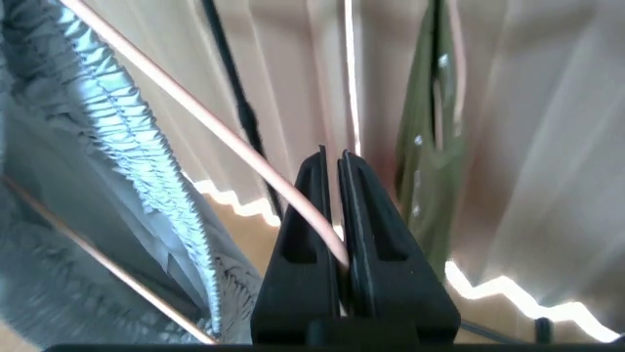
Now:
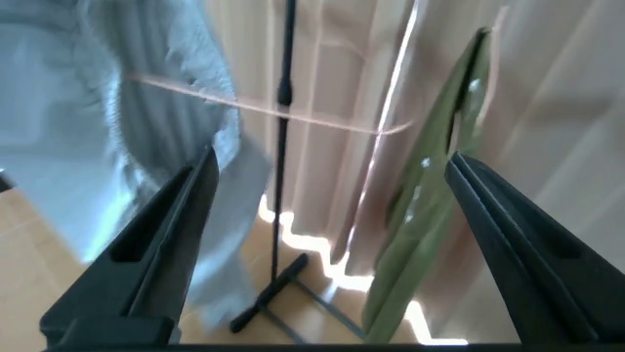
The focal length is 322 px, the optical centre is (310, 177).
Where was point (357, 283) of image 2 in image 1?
hidden
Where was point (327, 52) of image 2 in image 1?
[271, 45]
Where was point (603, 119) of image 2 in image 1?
[587, 27]
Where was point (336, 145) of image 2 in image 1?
[316, 135]
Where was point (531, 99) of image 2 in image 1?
[503, 29]
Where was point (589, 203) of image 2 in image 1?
[593, 114]
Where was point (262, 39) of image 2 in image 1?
[199, 56]
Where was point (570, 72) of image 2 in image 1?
out of view
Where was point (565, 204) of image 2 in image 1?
[568, 122]
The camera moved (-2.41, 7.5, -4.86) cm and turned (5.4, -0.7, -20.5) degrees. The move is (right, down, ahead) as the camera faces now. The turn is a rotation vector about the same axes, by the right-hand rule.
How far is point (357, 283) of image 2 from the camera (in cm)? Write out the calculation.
In image 1: hidden, so can't triangulate
Depth ≈ 117.8 cm
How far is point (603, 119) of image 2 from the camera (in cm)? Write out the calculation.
In image 1: (587, 27)
Lens distortion: small
With the camera's turn undone = (587, 27) rotated by (-5.4, 0.7, 20.5) degrees = (617, 164)
Disparity in y = 164 - 119 = 45 px
Pixels from centre = 164 - 177 = -13 px
Depth = (focal length * move down - pixels from centre * move ahead) / disparity = (322 * 7.5 - (-13) * (-4.86)) / 45 = (2415 - 63.18) / 45 = 2351.82 / 45 = 52.3 cm
